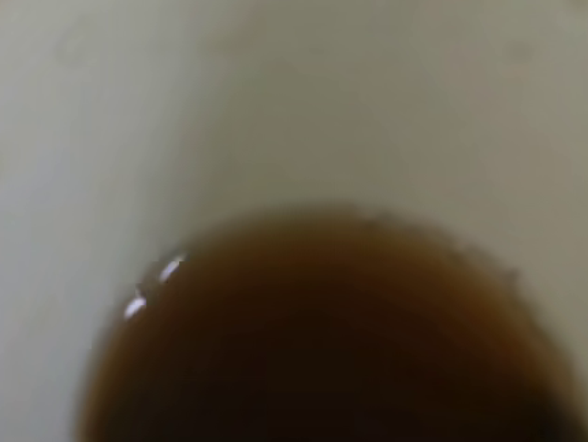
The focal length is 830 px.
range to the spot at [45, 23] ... 147 millimetres
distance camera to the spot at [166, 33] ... 154 millimetres
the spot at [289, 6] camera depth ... 158 millimetres
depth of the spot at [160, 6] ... 154 millimetres
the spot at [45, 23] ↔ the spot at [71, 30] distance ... 5 millimetres
